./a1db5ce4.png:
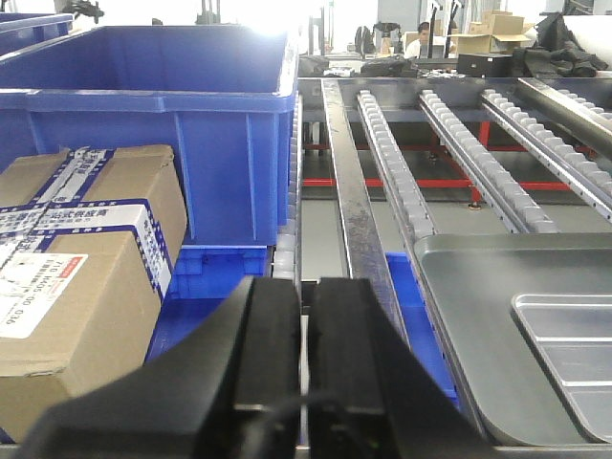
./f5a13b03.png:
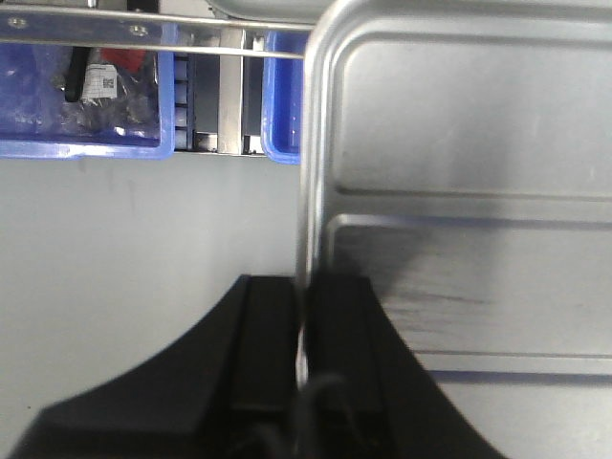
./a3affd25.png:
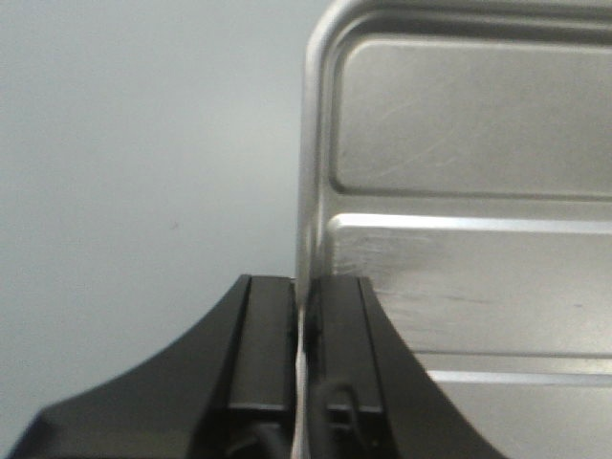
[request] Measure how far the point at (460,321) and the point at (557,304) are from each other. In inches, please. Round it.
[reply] 1 in
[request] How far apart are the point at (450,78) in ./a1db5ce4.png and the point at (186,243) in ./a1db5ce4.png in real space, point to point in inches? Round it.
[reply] 32 in
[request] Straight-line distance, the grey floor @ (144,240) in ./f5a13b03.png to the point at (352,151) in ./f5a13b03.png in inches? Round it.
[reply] 35 in
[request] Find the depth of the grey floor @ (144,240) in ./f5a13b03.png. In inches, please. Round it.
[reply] 37 in
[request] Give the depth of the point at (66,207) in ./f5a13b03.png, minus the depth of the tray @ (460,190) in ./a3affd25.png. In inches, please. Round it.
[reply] 33 in
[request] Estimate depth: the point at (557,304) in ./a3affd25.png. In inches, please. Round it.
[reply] 5 in
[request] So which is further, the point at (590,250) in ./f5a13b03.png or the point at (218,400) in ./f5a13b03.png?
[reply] The point at (590,250) in ./f5a13b03.png
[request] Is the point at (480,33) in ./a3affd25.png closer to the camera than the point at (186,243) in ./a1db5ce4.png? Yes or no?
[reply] Yes
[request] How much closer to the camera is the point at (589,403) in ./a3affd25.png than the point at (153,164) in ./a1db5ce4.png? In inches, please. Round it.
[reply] 11 in
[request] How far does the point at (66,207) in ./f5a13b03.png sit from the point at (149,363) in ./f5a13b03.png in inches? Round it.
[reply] 38 in
